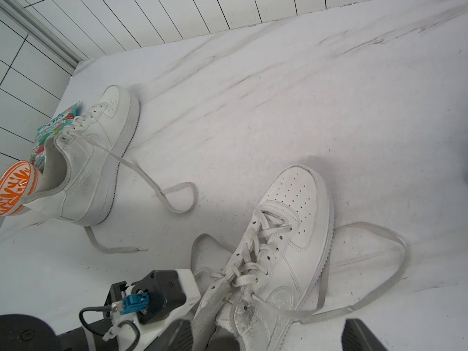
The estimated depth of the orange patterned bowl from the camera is 51 centimetres.
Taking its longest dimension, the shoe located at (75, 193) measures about 27 centimetres.
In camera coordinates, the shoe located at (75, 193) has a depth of 40 centimetres.
